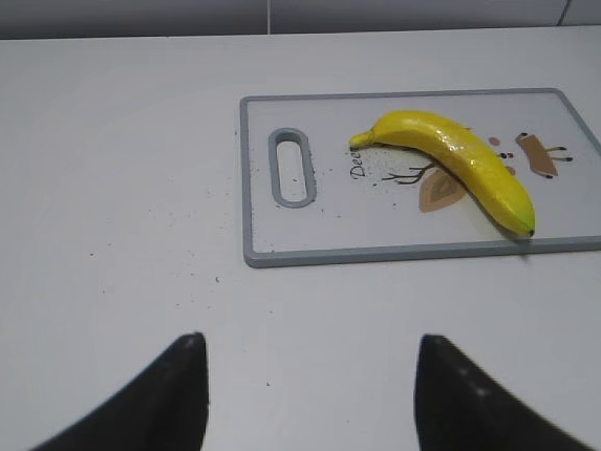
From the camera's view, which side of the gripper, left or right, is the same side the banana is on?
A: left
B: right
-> B
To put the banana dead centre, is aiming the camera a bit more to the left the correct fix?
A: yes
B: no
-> B
